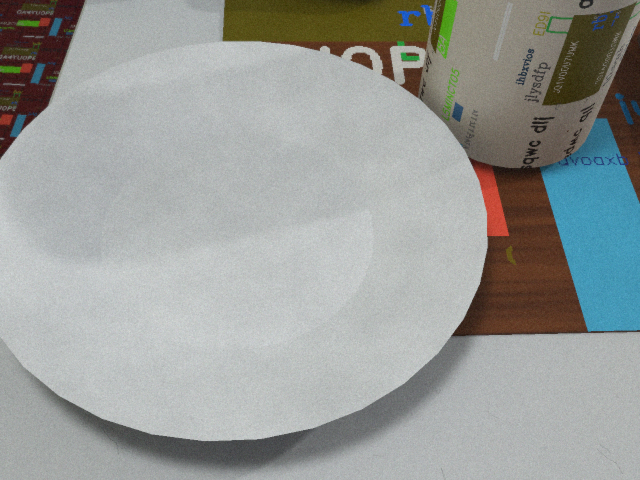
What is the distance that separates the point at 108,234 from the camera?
0.905 ft

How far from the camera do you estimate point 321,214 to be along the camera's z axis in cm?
28.5

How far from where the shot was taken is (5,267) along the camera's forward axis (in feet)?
0.817

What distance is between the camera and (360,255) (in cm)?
27.4

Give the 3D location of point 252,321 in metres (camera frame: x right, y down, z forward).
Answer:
(-0.023, 0.027, 0.256)

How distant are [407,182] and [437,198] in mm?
15

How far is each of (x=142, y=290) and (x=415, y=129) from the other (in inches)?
4.70

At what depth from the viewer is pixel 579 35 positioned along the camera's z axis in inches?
9.82

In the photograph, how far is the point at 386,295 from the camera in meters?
0.258

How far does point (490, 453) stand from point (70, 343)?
0.442 feet

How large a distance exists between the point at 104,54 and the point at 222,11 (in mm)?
61

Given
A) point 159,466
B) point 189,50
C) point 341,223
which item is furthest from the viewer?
point 189,50

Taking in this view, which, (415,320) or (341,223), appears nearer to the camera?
(415,320)

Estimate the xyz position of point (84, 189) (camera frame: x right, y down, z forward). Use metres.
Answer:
(-0.087, -0.019, 0.282)

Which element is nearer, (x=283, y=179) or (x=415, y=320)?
(x=415, y=320)

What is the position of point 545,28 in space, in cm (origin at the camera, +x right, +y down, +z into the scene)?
(7.3, -6.9, 24.8)

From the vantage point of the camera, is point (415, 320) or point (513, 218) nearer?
point (415, 320)

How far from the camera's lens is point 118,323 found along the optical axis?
250 mm

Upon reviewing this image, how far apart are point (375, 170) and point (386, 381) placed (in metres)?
0.097

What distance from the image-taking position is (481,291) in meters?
0.271

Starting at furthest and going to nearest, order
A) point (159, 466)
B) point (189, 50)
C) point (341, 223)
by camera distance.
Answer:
point (189, 50), point (341, 223), point (159, 466)

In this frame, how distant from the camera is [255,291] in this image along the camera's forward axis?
0.863 feet

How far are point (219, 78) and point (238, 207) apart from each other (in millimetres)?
62
